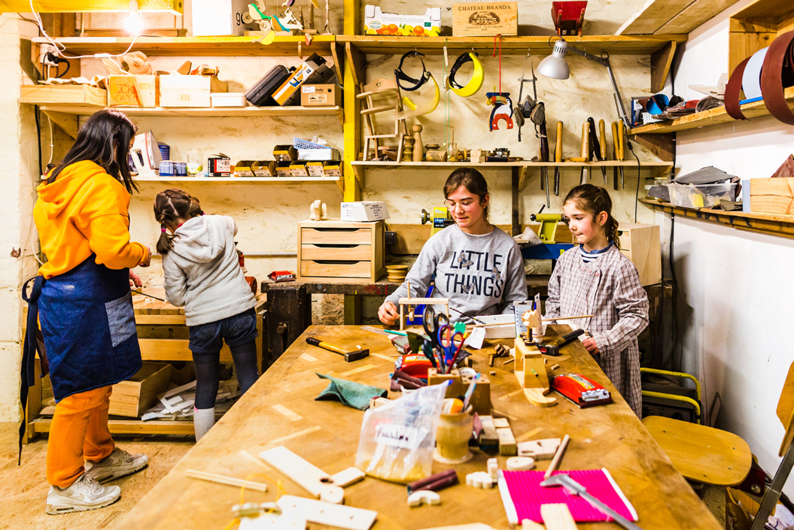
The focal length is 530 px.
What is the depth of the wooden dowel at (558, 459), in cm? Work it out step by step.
Endpoints: (569, 435), (546, 478)
Physical size ≈ 9.8 cm
Size in pixels = sqrt((569 - 546)^2 + (478 - 435)^2) = 49 px
Distance = focal length * physical size / size in pixels = 530 * 9.8 / 49 = 106.0 cm
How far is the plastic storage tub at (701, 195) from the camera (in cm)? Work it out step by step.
Endpoints: (669, 196), (734, 194)
Physical size ≈ 31.5 cm
Size in pixels = sqrt((734 - 669)^2 + (196 - 194)^2) = 65 px
Distance = focal length * physical size / size in pixels = 530 * 31.5 / 65 = 256.8 cm
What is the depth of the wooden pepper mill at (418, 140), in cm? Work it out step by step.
Endpoints: (417, 123), (418, 161)
Physical size ≈ 24.2 cm
Size in pixels = sqrt((418 - 417)^2 + (161 - 123)^2) = 38 px
Distance = focal length * physical size / size in pixels = 530 * 24.2 / 38 = 337.5 cm
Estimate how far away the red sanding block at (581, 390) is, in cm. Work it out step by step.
Endpoints: (550, 381), (612, 401)
Physical size ≈ 16.8 cm
Size in pixels = sqrt((612 - 550)^2 + (401 - 381)^2) = 65 px
Distance = focal length * physical size / size in pixels = 530 * 16.8 / 65 = 137.0 cm
